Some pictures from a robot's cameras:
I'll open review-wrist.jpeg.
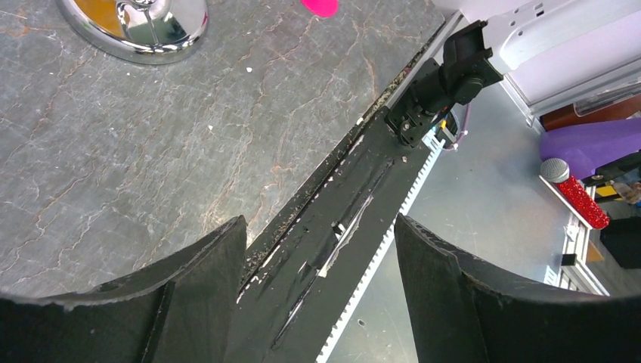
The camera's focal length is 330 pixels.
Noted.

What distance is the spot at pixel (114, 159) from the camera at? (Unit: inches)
12.4
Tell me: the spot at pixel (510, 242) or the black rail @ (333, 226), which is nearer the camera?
black rail @ (333, 226)
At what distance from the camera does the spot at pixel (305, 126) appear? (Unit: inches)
17.2
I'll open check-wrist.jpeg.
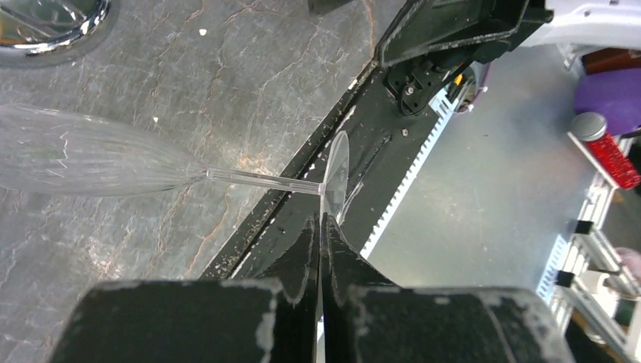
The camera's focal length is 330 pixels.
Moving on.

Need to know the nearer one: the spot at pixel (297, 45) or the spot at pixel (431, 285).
spot at pixel (297, 45)
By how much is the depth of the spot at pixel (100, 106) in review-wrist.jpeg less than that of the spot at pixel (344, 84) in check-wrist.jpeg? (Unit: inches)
2.8
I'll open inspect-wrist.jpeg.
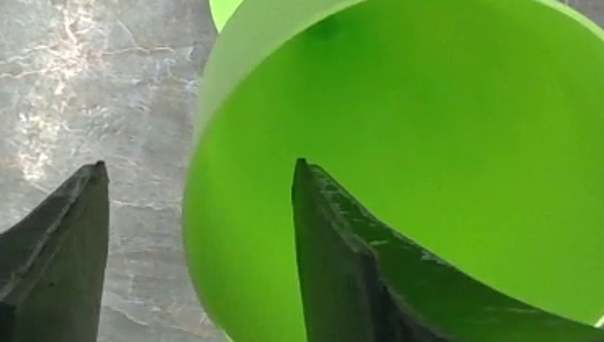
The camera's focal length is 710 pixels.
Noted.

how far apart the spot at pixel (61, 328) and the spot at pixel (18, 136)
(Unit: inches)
8.2
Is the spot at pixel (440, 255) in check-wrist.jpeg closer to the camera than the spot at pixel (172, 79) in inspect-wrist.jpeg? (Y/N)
N
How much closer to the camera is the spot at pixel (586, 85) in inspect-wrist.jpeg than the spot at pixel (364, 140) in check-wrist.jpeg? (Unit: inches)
10.5
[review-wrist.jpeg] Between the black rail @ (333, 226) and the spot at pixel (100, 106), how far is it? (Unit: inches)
11.2
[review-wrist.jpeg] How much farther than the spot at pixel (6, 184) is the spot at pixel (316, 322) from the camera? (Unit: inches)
4.1
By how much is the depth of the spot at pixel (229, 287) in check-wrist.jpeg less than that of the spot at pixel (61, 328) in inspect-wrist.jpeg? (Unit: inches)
2.6
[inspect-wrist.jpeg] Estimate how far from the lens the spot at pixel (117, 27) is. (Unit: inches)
10.6
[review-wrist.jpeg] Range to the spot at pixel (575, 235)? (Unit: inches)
29.0
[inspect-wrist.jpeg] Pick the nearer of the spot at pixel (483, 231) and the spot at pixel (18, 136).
spot at pixel (483, 231)
